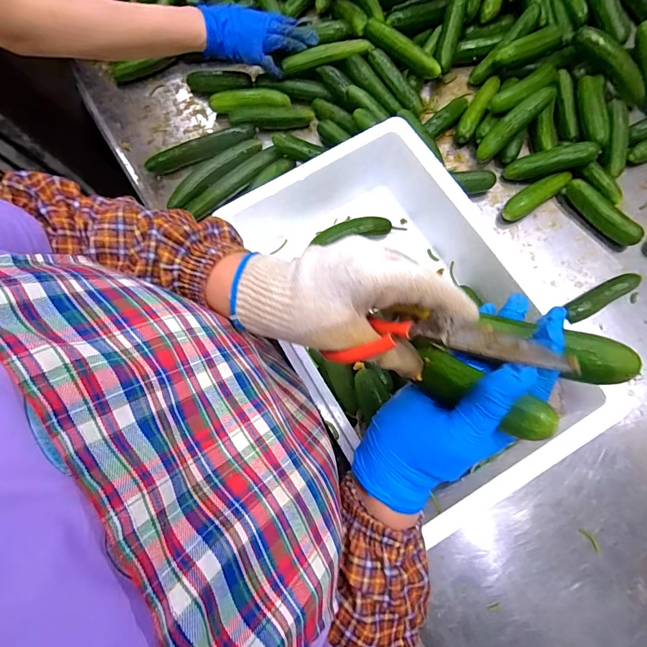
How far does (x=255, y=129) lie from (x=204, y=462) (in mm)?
541

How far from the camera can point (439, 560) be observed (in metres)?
0.44

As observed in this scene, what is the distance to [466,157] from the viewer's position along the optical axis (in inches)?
22.75

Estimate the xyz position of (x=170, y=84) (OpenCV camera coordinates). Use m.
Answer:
(-0.263, -0.412, 0.645)

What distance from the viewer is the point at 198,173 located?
56.2cm

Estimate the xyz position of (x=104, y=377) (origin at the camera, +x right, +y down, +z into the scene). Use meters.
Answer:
(-0.109, 0.027, 0.187)

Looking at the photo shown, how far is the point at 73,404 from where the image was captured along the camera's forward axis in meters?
0.17

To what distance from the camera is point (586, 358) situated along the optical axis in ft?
0.79

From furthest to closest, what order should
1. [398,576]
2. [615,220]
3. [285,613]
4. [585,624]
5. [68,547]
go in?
[615,220]
[585,624]
[398,576]
[285,613]
[68,547]

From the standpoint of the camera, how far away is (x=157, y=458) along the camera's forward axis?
0.19m

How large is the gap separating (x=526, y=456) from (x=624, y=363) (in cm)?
16.1

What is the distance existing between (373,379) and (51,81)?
2.409 ft

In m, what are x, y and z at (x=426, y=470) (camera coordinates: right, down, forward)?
(0.068, 0.097, 0.247)

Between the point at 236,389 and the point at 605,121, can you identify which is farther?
the point at 605,121

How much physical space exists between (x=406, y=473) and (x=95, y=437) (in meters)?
0.19

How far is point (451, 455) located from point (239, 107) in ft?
1.99

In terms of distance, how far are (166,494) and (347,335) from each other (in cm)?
13.7

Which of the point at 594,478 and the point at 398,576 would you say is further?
the point at 594,478

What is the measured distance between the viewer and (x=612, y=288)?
19.45 inches

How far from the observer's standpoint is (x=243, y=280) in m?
0.27

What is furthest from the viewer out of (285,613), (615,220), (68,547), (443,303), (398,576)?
(615,220)

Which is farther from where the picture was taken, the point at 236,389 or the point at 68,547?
the point at 236,389

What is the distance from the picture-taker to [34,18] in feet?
1.38
